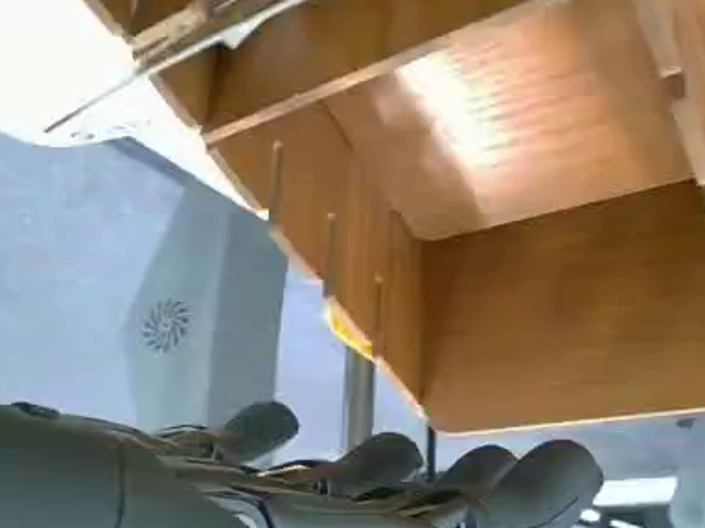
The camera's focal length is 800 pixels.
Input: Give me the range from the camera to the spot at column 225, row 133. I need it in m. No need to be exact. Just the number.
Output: 0.18
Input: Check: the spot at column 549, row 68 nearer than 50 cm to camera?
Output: yes
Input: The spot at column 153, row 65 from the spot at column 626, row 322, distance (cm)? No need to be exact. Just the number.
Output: 14
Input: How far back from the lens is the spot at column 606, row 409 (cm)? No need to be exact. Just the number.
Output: 21
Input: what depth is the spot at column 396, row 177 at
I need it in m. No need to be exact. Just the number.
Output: 0.24
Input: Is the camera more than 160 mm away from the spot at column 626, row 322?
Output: yes
